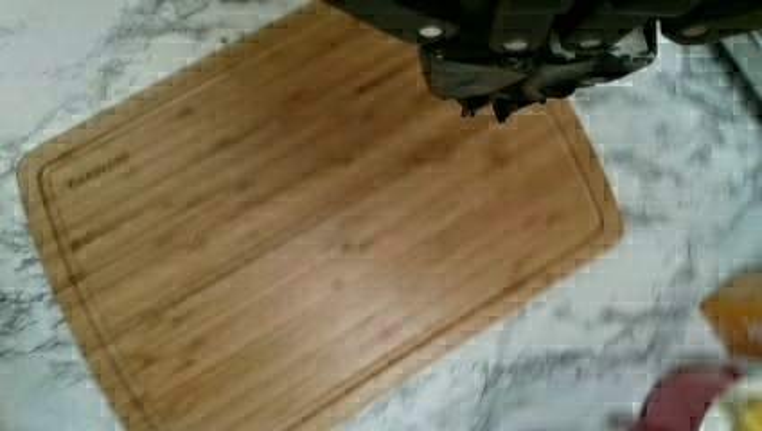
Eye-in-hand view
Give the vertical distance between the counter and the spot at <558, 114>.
~1.7 centimeters

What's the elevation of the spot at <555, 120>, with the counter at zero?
~1.6 centimeters

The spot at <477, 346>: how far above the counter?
~0.0 centimeters

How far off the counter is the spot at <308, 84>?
~1.5 centimeters

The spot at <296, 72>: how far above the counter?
~1.5 centimeters

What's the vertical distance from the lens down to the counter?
~44.6 centimeters

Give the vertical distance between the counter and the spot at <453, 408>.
~0.0 centimeters

